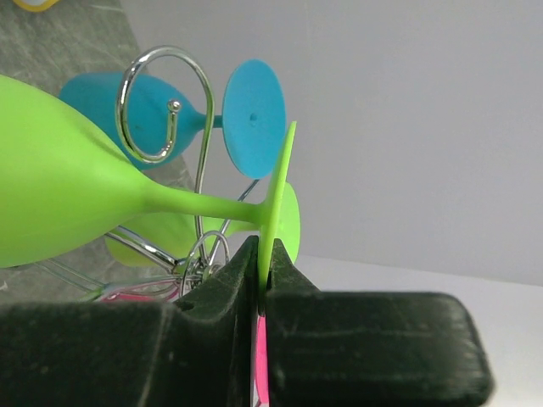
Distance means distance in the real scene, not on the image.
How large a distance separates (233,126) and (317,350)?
17.7cm

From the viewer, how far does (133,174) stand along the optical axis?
13.6 cm

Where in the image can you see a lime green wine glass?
[51,203]

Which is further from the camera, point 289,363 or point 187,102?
point 187,102

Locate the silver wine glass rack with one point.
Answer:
(176, 106)

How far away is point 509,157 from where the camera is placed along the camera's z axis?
19.36 inches

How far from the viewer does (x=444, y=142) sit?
0.510m

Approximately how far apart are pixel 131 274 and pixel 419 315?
2.073 ft

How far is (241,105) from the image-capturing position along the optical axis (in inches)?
7.91

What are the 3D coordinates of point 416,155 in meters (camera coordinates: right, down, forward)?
(0.224, -0.074, 0.539)

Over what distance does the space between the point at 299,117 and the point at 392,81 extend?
156 millimetres

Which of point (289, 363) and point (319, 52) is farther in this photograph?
point (319, 52)

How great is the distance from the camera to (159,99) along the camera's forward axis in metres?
0.237

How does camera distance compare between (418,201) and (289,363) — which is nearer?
(289,363)

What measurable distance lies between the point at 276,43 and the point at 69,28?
282 millimetres

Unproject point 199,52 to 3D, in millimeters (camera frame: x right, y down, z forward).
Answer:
(-127, -242, 539)

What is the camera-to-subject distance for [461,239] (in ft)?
2.009

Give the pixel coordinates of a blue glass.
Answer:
(102,102)

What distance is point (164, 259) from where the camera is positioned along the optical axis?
195 millimetres

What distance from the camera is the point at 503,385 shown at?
0.517 meters
